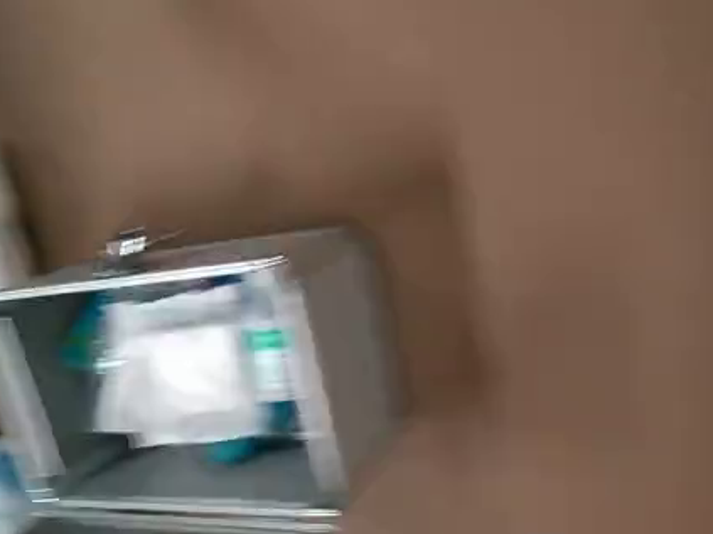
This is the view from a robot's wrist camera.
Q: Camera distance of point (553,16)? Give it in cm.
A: 39.0cm.
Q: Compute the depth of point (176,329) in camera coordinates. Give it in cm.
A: 46.7cm.
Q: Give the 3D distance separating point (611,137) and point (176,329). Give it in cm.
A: 31.5cm.
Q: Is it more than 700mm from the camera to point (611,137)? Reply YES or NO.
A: NO.
